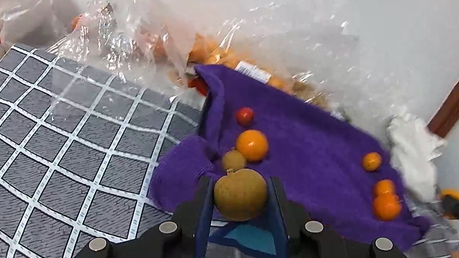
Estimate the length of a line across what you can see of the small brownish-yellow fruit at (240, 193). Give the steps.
Real size ≈ 2.4 cm
Edge pixels: (233, 172), (249, 219)
Size in pixels = √((249 - 233)² + (219 - 172)²) = 50 px
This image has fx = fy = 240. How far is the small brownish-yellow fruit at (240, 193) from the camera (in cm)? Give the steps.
Depth = focal length × real size / size in pixels = 240 × 2.4 / 50 = 11.5 cm
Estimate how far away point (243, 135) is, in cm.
24.9
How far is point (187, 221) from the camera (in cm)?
8.1
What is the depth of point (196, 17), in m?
0.42
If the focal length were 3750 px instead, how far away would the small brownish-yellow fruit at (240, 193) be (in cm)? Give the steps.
Depth = focal length × real size / size in pixels = 3750 × 2.4 / 50 = 180.0 cm
